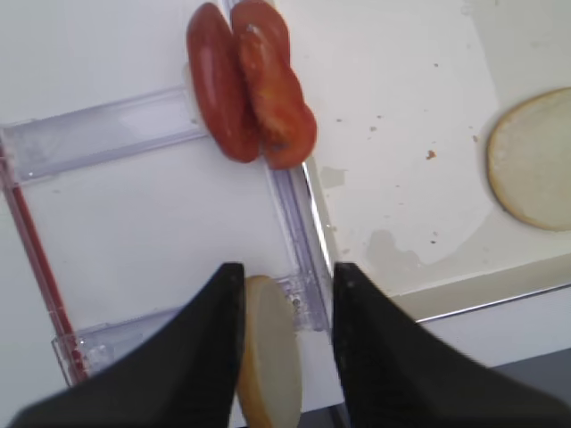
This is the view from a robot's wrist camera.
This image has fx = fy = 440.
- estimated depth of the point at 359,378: 8.8 centimetres
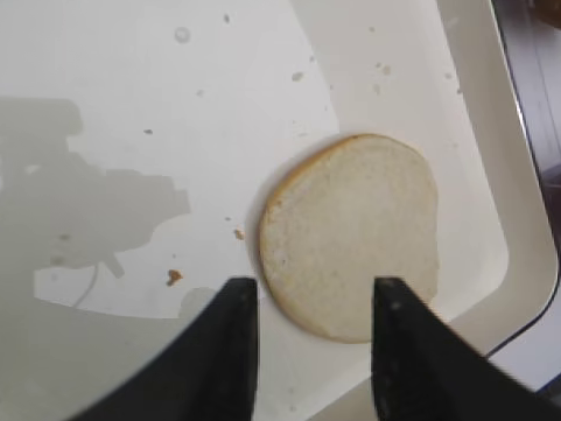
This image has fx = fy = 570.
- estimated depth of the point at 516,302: 28.5 centimetres
